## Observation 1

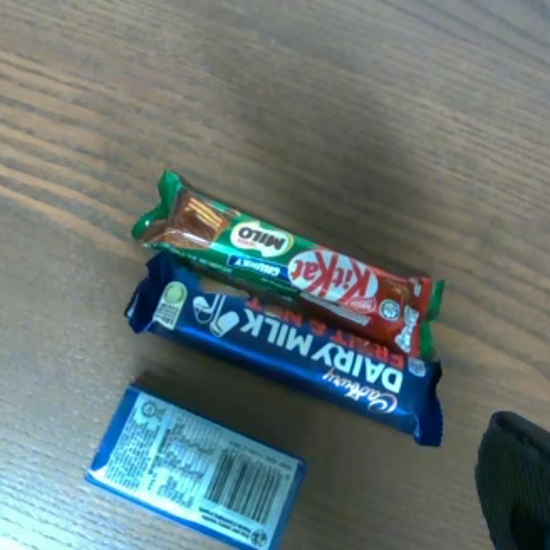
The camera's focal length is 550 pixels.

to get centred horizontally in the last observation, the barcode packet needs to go right.
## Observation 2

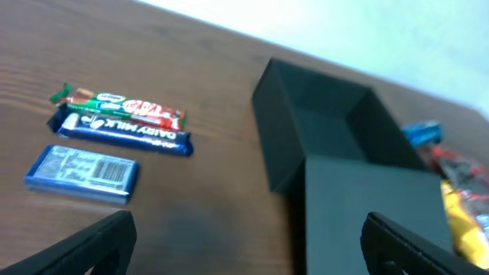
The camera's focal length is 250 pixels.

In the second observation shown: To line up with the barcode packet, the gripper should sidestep left.
